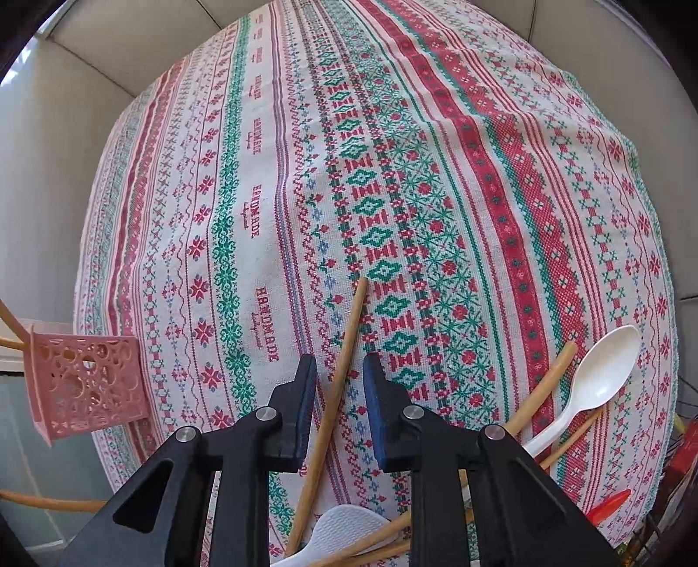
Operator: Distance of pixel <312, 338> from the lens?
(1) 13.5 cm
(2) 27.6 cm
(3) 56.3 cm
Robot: 1
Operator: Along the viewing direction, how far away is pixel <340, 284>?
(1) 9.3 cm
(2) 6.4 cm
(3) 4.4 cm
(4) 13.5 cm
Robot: 4
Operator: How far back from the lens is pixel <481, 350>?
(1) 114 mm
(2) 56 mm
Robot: 1
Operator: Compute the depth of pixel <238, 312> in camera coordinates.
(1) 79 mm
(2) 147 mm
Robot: 2
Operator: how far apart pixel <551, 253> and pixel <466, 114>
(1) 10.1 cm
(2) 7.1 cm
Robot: 1
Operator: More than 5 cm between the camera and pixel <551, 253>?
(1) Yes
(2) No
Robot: 1
